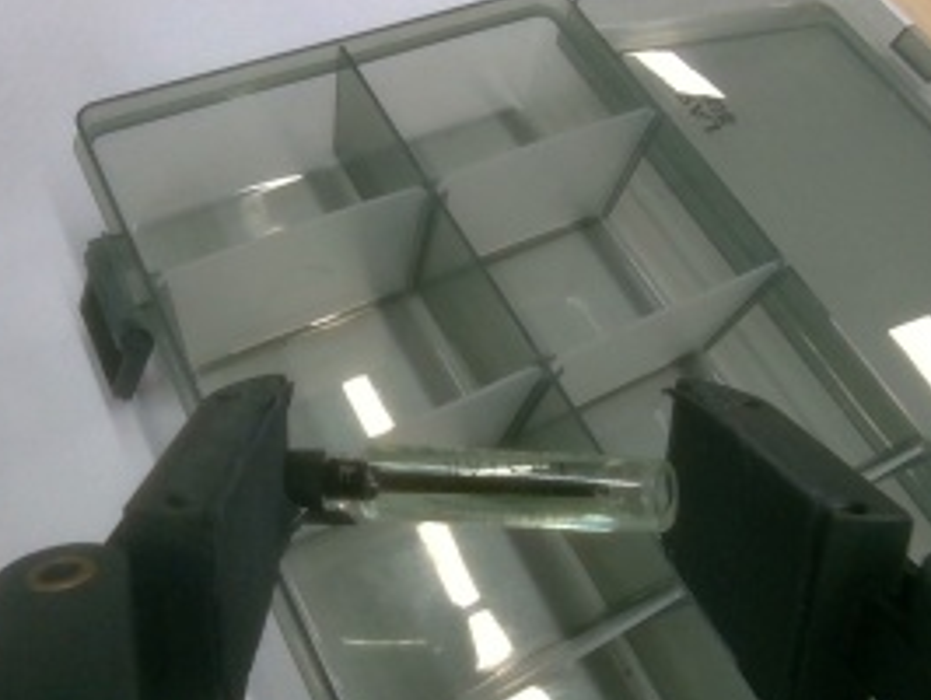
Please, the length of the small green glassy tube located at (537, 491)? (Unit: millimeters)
43mm
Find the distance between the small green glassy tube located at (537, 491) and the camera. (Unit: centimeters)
8.4cm
